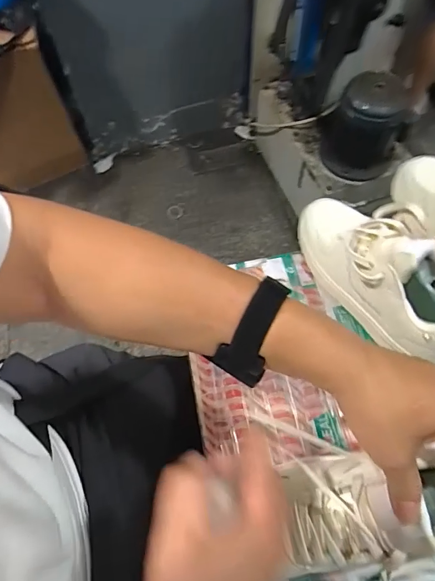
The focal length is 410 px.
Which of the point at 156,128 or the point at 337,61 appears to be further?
the point at 156,128

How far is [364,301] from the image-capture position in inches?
18.66

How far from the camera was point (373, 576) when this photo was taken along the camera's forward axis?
39.6 centimetres

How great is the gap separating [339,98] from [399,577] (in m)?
1.135

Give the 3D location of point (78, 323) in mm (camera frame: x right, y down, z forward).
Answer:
(-97, 23, 284)

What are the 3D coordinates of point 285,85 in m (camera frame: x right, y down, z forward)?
(0.214, -0.645, 1.276)

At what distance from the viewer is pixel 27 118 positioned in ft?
3.387

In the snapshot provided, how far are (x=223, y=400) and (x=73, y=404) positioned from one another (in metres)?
0.167

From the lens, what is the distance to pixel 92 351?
1.750ft

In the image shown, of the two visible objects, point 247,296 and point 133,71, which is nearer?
point 247,296

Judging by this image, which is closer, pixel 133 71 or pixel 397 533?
pixel 397 533

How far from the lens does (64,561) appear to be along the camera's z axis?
289 mm

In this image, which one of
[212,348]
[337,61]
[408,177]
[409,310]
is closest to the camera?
[212,348]

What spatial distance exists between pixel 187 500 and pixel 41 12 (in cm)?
133.0

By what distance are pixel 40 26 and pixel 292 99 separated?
2.530 ft

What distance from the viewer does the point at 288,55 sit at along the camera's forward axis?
1098 mm

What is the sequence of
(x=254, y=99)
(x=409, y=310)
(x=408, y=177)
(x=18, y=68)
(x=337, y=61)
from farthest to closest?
(x=254, y=99) > (x=337, y=61) > (x=18, y=68) > (x=408, y=177) > (x=409, y=310)

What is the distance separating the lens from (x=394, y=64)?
4.607ft

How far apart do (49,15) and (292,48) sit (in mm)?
684

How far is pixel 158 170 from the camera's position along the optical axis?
1.562m

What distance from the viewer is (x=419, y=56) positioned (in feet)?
4.456

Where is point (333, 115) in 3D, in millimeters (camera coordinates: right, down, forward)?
(342, -518, 1199)

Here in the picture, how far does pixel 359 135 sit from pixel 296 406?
951 mm
